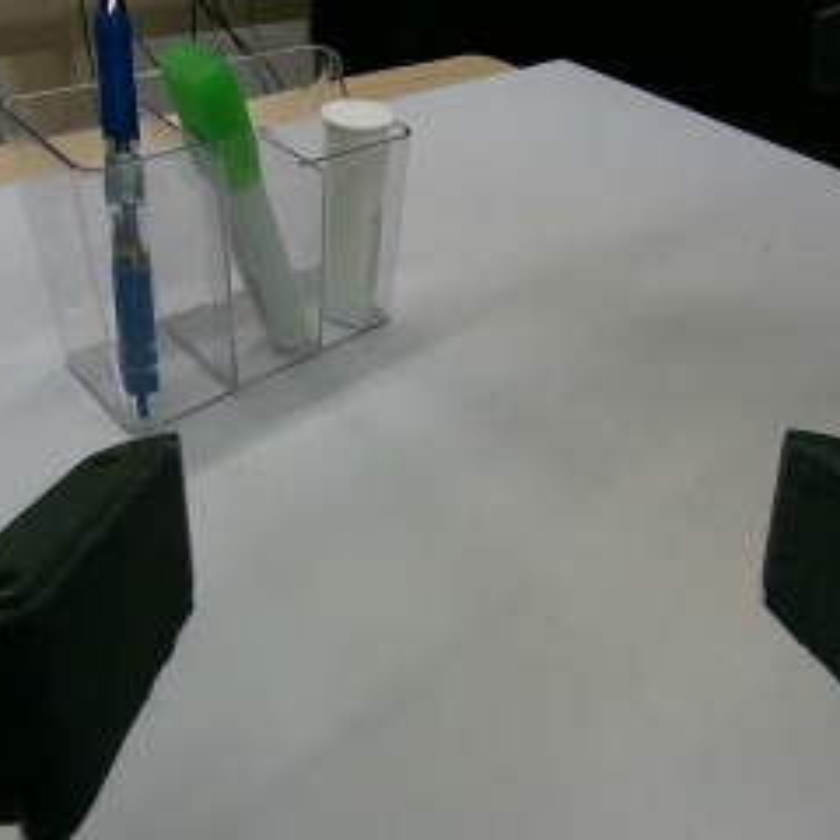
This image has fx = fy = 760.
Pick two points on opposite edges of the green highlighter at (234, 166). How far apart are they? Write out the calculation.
Actual size ≈ 11.9 cm
Edge pixels: (186, 44), (306, 350)
Size in pixels = √((306 − 186)² + (350 − 44)²) = 329 px
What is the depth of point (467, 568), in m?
0.246
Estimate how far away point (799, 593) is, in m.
0.082
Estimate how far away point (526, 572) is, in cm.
24.8
